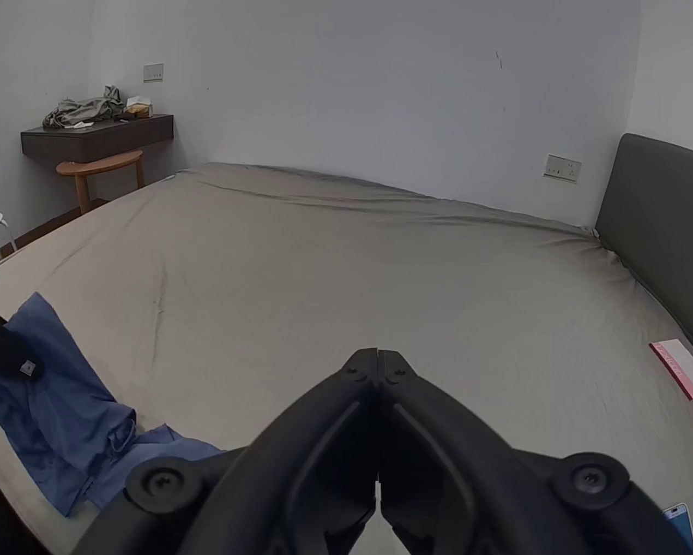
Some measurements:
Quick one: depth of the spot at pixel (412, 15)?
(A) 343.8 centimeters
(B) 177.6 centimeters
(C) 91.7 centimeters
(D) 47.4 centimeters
C
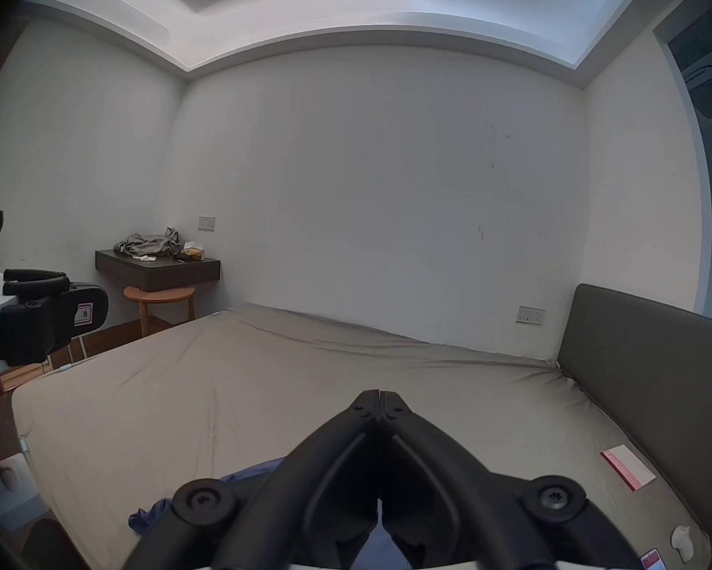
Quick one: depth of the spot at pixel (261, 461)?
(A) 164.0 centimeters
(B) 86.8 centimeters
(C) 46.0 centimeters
C
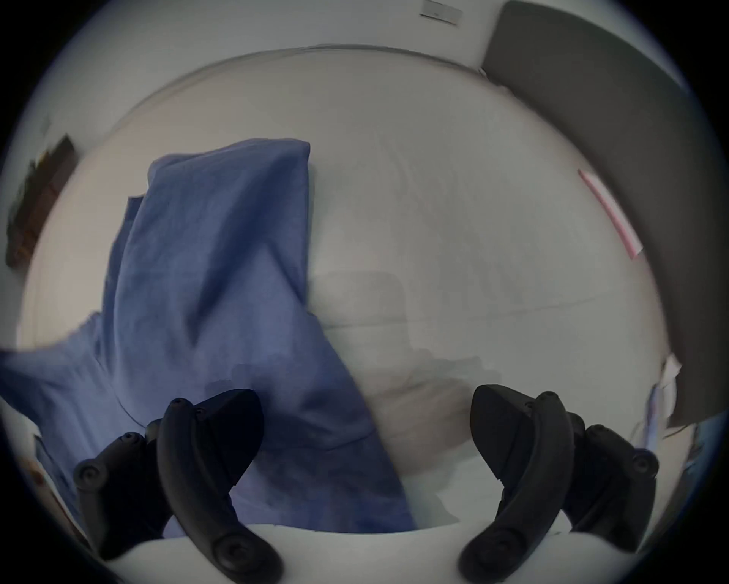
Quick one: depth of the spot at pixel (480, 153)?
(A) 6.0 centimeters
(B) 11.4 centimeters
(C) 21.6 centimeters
B
